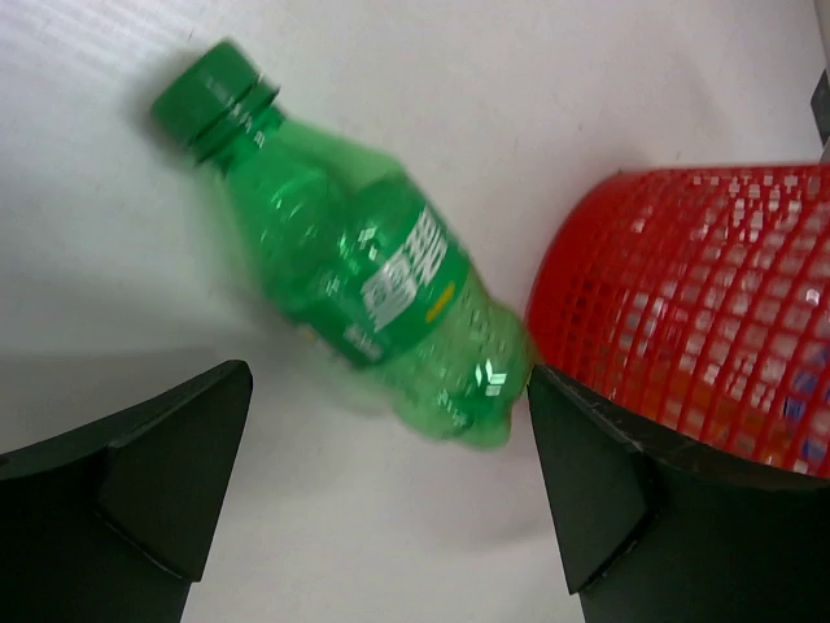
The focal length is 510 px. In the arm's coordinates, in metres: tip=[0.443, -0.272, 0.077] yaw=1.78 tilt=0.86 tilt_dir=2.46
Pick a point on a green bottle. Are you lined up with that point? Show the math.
Green bottle: at (365, 278)
Going straight down, the gripper lands at: (360, 358)
Offset right in the image ≈ 0.000 m
Offset up in the image ≈ 0.028 m
Image right, in the arm's axes = (cos(yaw), sin(yaw)) = (cos(1.78), sin(1.78)) = (-0.208, 0.978)
Image up, in the arm's axes = (-sin(yaw), cos(yaw)) = (-0.978, -0.208)
Move = offset right × image right + offset up × image up = 0.000 × (-0.208, 0.978) + 0.028 × (-0.978, -0.208) = (-0.027, -0.006) m
New position = tip + move = (0.443, -0.272) + (-0.027, -0.006) = (0.416, -0.278) m
Distance to move = √((-0.027)² + (-0.006)²) = 0.028 m
Lined up (within 0.02 m)? 0.028 ≥ 0.02, so no
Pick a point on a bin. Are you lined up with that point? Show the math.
Bin: at (700, 299)
Going straight down, the gripper lands at: (360, 358)
Offset right in the image ≈ 0.155 m
Offset up in the image ≈ -0.006 m (measured in the arm's xy plane; from this camera angle, the point appears above the landing spot)
Image right, in the arm's axes = (cos(yaw), sin(yaw)) = (cos(1.78), sin(1.78)) = (-0.208, 0.978)
Image up, in the arm's axes = (-sin(yaw), cos(yaw)) = (-0.978, -0.208)
Move = offset right × image right + offset up × image up = 0.155 × (-0.208, 0.978) + (-0.006) × (-0.978, -0.208) = (-0.026, 0.153) m
New position = tip + move = (0.443, -0.272) + (-0.026, 0.153) = (0.417, -0.119) m
Distance to move = √((-0.026)² + 0.153²) = 0.155 m
Lined up (within 0.02 m)? 0.155 ≥ 0.02, so no
